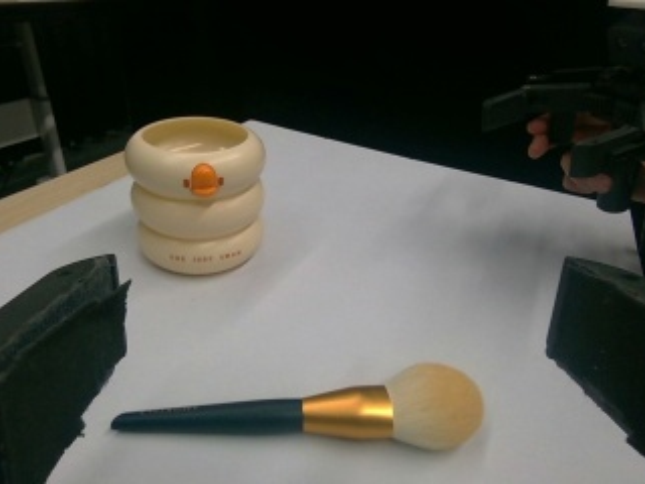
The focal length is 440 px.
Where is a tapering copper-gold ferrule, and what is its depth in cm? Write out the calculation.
Position in the image: (347, 412)
Edge pixels: (303, 412), (392, 412)
Size in the image = 392 - 303 = 89 px
True size ≈ 4.6 cm
Distance from the camera = focal length × true size / size in the image = 440 × 4.6 / 89 = 22.7 cm
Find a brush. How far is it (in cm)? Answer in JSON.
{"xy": [422, 410], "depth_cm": 22.0}
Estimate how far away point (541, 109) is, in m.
0.353
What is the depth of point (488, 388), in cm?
27.3
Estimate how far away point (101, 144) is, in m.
2.434
